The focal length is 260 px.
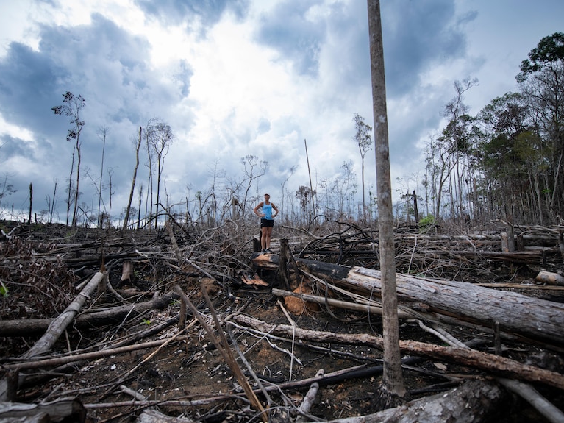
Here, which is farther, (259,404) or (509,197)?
(509,197)

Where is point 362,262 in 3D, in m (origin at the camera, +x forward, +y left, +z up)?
(5.60, -1.70, -1.08)

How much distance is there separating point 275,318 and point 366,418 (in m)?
2.26

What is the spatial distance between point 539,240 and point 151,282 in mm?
8830

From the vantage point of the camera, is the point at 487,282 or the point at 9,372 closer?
the point at 9,372

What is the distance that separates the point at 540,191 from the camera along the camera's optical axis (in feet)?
67.6

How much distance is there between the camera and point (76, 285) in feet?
15.3

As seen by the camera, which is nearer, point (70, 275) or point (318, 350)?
point (318, 350)

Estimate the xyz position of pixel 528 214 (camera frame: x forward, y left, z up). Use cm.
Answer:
(2012, -1825, -23)

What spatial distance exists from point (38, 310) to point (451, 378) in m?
4.77

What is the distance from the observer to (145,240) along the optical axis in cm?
704

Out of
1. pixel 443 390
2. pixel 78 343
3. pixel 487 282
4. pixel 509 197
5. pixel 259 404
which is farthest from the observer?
pixel 509 197

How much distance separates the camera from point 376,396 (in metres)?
2.16

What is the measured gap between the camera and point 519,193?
2116cm

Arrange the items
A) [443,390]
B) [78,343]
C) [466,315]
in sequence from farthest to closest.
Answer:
[78,343]
[466,315]
[443,390]

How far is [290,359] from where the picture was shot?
117 inches

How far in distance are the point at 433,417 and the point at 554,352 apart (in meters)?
1.39

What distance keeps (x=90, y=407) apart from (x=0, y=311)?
2007mm

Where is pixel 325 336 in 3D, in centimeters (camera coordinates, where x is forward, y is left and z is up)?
(303, -49, -145)

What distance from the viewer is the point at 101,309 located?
3.91m

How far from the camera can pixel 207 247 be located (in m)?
6.03

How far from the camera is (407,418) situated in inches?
66.5

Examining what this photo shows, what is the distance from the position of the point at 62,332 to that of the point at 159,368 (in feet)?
5.32
